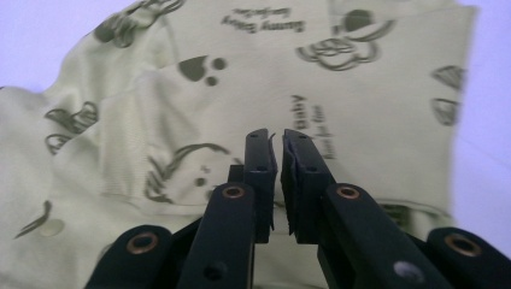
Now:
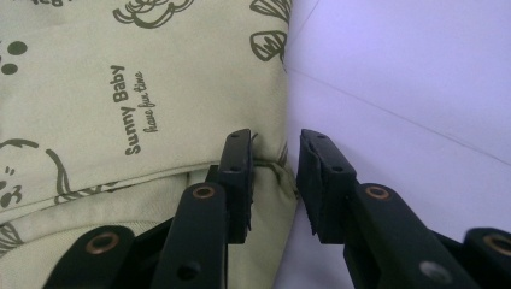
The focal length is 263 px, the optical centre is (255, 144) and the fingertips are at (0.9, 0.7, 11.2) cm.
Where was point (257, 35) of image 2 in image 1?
[436, 100]
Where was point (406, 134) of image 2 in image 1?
out of view
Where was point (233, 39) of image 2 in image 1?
[413, 98]
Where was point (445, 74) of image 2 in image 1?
out of view
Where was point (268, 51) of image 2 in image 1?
[445, 117]
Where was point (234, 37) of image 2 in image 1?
[415, 97]
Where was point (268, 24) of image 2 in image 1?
[447, 94]
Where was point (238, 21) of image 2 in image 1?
[419, 83]
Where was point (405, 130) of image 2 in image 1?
out of view
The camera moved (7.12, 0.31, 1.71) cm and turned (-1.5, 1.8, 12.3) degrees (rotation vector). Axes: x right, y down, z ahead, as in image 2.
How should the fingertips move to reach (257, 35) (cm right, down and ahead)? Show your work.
Match in image 1: (436, 100)
Lens distortion: small
Without the rotation = (436, 100) rotated by (1.5, -1.8, -12.3) degrees = (411, 58)
Parallax in x = 411 − 257 = 154 px
Pixels from centre = 411 − 255 = 156 px
Depth = (focal length × move right − pixels from centre × move ahead) ÷ parallax = (263 × 7.12 − 156 × 1.71) ÷ 154 = (1872.56 − 266.76) ÷ 154 = 1605.8 ÷ 154 = 10.4 cm
Right of the camera = (x − centre x) × depth ÷ focal length = (257 − 255) × 10.4 ÷ 263 = 0.1 cm
Down from the camera = (y − centre y) × depth ÷ focal length = (35 − 144) × 10.4 ÷ 263 = -4.3 cm
From the fingertips = (right, down, depth) − fingertips = (0.1, -4.3, 10.4) − (0.9, 0.7, 11.2) = (-0.8, -5.0, -0.8) cm
If I closed now, would that point be between the fingertips? no
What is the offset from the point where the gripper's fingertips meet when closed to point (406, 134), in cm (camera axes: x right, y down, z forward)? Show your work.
Match in image 1: out of view, so can't triangulate
Depth by eye ≈ 11.8 cm
Right of the camera = (x − centre x) × depth ÷ focal length = (406 − 255) × 11.8 ÷ 263 = 6.8 cm
Down from the camera = (y − centre y) × depth ÷ focal length = (134 − 144) × 11.8 ÷ 263 = -0.4 cm
From the fingertips = (right, down, depth) − fingertips = (6.8, -0.4, 11.8) − (0.9, 0.7, 11.2) = (5.9, -1.1, 0.6) cm
If I closed now, would that point be between the fingertips? no
